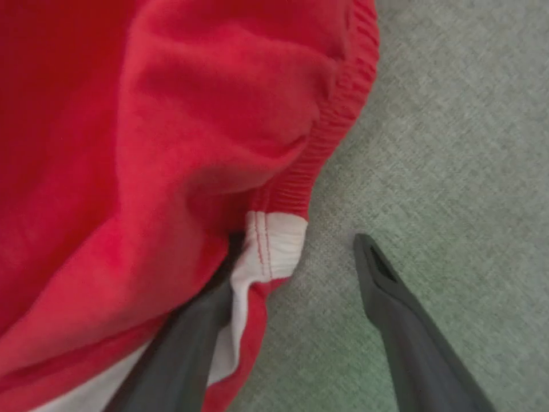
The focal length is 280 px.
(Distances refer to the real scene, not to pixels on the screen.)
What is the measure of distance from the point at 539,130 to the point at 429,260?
0.227ft

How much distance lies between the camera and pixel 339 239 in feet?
0.32

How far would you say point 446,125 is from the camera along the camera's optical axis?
97 millimetres

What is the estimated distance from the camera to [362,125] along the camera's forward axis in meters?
0.10

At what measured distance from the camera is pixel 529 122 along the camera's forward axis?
0.325ft

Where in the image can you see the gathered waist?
(336,109)

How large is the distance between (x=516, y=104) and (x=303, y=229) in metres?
0.10

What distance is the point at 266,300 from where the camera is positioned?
0.319ft

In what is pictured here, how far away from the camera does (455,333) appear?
0.10 m

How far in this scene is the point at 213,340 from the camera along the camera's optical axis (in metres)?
0.08

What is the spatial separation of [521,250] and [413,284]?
4.6 centimetres

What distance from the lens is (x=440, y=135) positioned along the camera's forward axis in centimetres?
9.7

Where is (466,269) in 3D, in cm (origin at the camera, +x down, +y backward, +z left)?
(2.3, -9.7, -7.1)

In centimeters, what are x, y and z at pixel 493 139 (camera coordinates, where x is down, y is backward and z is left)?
(-2.5, -9.8, -8.3)

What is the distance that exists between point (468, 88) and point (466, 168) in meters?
0.03
